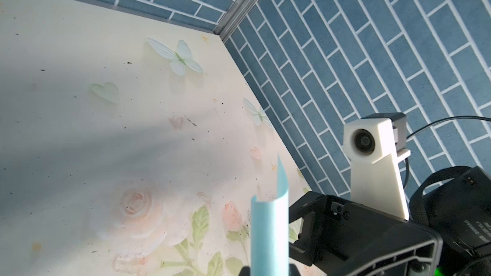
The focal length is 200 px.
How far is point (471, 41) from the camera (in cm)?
40.3
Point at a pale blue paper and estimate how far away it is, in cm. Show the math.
Pixel: (270, 267)
Edge pixels: (250, 238), (287, 238)
Size in the image = 287 - 250 = 37 px
Physical size ≈ 1.4 cm
Distance from the camera = focal length * physical size / size in the image = 200 * 1.4 / 37 = 7.6 cm
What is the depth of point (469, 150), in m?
0.455
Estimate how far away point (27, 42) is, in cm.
24.3
